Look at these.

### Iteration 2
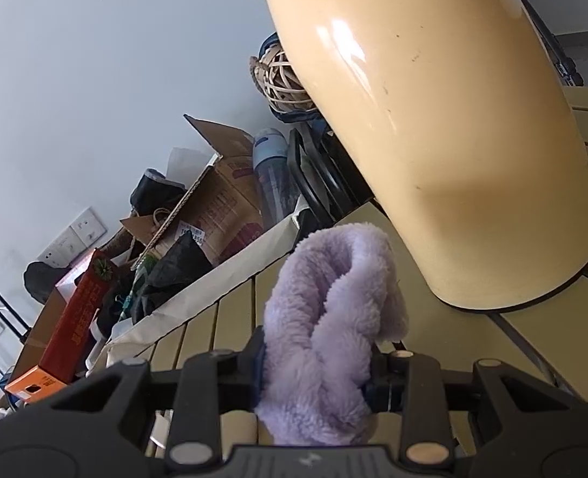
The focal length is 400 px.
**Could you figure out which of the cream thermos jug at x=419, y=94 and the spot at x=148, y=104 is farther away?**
Looks like the spot at x=148, y=104.

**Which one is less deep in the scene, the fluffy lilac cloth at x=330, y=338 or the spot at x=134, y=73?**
The closer one is the fluffy lilac cloth at x=330, y=338.

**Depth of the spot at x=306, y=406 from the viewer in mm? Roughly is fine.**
Depth: 99 mm.


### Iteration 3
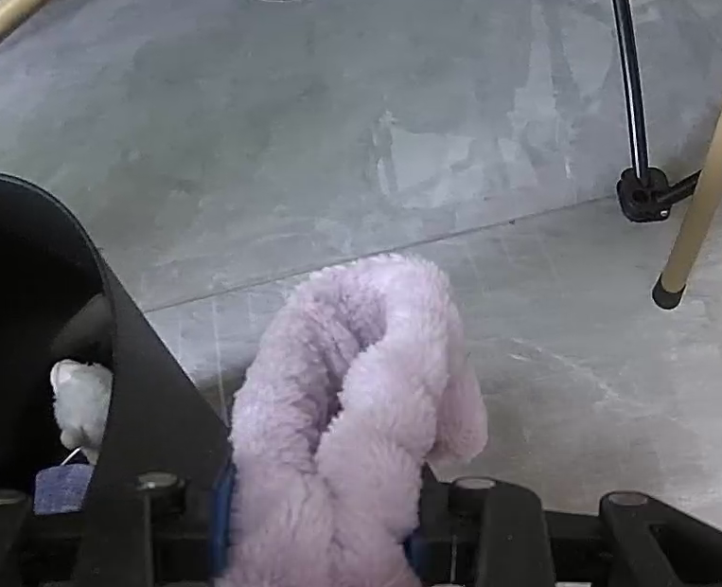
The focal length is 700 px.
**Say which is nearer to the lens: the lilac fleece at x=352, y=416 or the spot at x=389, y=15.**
The lilac fleece at x=352, y=416 is closer.

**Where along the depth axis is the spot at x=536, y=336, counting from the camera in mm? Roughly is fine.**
Maybe 509 mm.

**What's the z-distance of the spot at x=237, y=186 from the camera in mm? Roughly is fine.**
610 mm, roughly.

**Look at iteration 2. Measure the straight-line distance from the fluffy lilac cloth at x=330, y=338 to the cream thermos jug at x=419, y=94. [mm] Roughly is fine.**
About 120 mm apart.

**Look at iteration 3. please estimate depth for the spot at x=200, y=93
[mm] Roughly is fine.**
Estimated at 674 mm.

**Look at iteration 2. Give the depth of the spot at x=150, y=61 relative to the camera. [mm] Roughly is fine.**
Approximately 936 mm.

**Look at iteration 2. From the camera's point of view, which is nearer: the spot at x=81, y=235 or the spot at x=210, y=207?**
It looks like the spot at x=210, y=207 is nearer.

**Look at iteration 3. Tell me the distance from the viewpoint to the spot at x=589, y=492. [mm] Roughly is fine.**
I'd estimate 447 mm.

